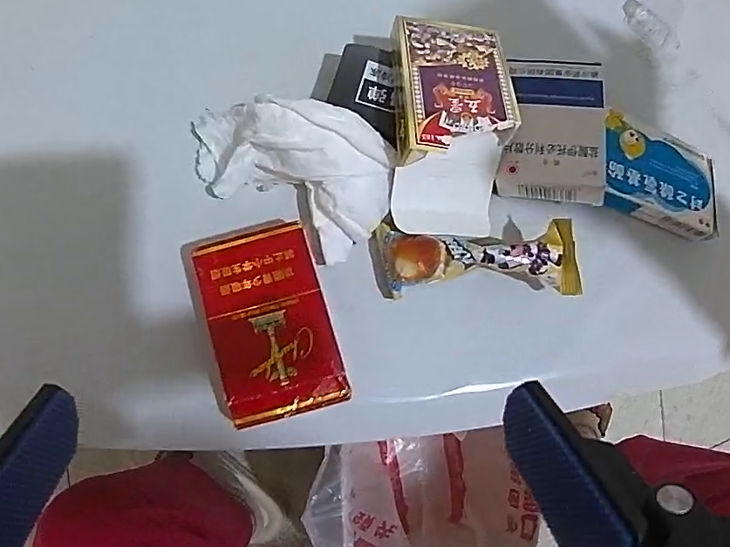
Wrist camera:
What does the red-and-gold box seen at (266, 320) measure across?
0.056 m
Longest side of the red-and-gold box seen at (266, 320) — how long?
0.088 m
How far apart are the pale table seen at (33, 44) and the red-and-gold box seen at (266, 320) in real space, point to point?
0.241 m
